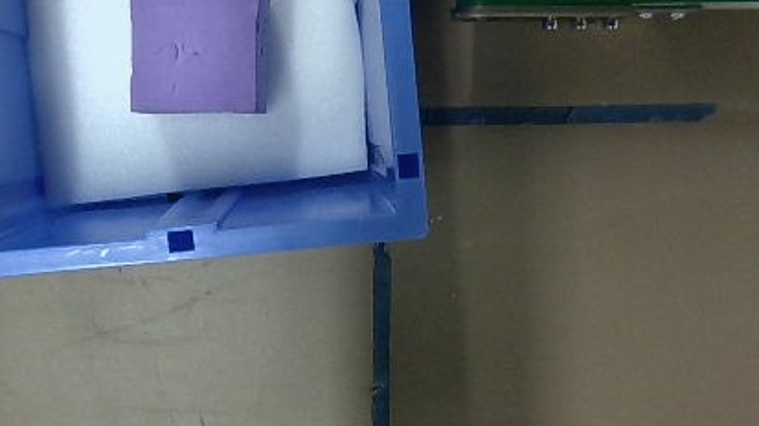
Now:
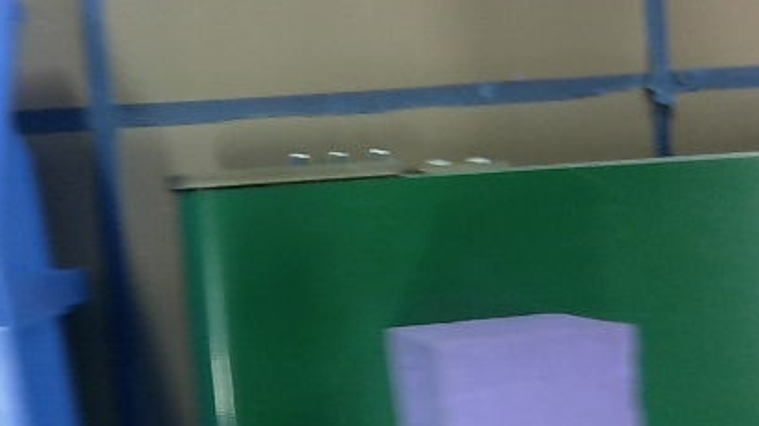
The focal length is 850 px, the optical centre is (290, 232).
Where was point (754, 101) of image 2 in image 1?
out of view
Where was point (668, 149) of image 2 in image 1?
out of view
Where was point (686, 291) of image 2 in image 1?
out of view
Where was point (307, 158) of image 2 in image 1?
out of view
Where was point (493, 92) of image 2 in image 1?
out of view
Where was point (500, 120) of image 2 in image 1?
out of view
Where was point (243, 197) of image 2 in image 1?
out of view
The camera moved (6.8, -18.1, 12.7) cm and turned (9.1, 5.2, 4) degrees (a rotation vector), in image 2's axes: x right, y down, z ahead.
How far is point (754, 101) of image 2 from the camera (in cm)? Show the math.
In image 1: out of view, so can't triangulate
Estimated depth ≈ 37.6 cm
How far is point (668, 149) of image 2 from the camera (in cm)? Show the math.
In image 1: out of view, so can't triangulate
Estimated depth ≈ 37.3 cm
